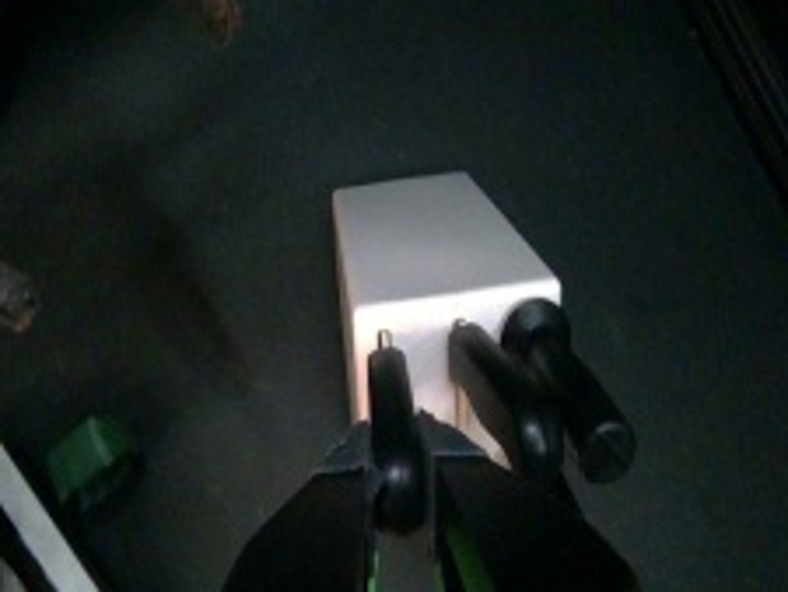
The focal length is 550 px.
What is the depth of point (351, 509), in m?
0.097
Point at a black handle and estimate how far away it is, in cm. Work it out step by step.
Pixel: (537, 334)
Edges: (519, 307), (621, 470)
Apparent size = √((621 − 519)² + (470 − 307)²) = 192 px
True size ≈ 5.6 cm
Depth = focal length × true size ÷ apparent size = 550 × 5.6 ÷ 192 = 16.0 cm
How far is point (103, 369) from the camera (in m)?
0.310
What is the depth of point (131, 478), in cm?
30.2
